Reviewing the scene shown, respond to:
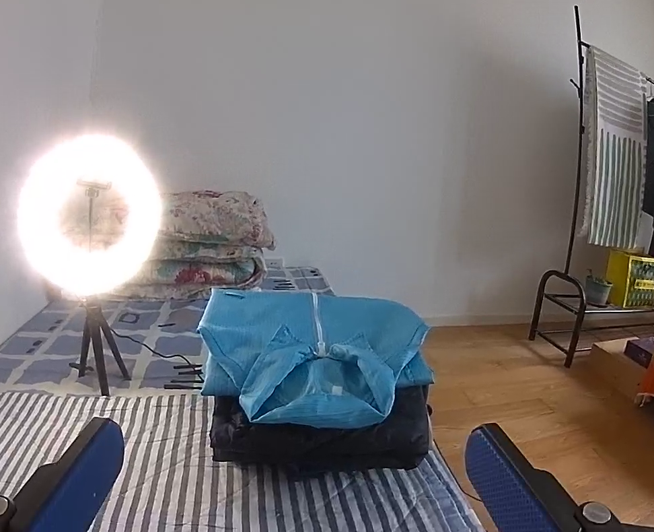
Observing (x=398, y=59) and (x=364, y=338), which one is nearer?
(x=364, y=338)

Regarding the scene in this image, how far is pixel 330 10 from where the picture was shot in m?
1.571

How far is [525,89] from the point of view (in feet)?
5.923

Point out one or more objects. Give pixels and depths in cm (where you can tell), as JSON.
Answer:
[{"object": "lit ring light", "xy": [89, 215]}, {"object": "folded light-blue garment", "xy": [307, 363], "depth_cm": 51.8}, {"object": "clothes rack", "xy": [637, 168]}, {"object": "folded dark garment", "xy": [322, 438], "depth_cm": 44.7}]

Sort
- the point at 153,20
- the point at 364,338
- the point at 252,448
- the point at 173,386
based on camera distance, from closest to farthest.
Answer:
the point at 252,448
the point at 364,338
the point at 173,386
the point at 153,20

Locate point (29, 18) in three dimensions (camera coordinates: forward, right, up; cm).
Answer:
(84.9, -87.6, 78.9)

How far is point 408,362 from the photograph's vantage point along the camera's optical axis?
549 millimetres

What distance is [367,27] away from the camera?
162.0cm

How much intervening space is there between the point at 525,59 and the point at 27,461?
7.894 ft

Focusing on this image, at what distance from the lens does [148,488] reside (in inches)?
17.52

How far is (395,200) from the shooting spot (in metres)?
1.829

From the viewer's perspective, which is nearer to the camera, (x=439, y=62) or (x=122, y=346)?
(x=122, y=346)

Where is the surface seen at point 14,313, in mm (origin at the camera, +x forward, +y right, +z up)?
(948, -908, -124)

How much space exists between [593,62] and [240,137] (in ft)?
5.520

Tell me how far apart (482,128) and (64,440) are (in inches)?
78.13

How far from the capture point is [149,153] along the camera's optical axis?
156.5cm

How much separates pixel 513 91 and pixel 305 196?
3.905 feet

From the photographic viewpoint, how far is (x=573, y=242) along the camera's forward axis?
1743 mm
